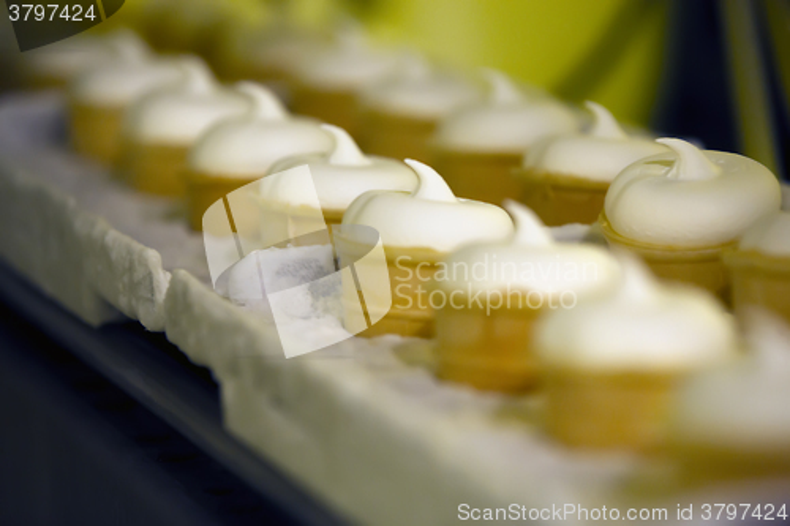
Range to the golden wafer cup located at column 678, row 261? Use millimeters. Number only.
431

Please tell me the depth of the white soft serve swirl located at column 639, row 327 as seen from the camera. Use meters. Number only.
0.355

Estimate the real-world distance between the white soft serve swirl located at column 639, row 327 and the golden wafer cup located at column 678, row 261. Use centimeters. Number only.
8.3

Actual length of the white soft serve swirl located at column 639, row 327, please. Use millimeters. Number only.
52

